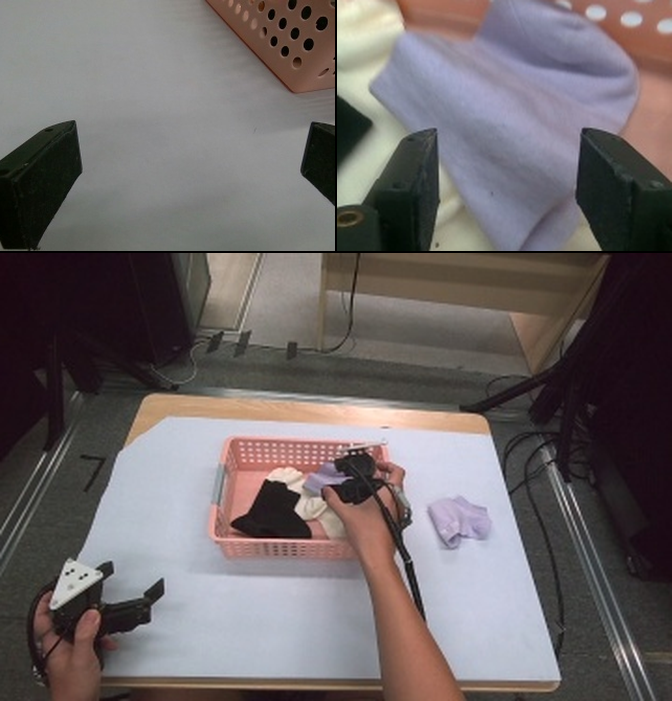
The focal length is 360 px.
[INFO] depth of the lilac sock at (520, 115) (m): 0.124
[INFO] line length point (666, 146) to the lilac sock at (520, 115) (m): 0.073
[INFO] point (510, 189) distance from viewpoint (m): 0.122
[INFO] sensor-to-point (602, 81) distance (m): 0.160
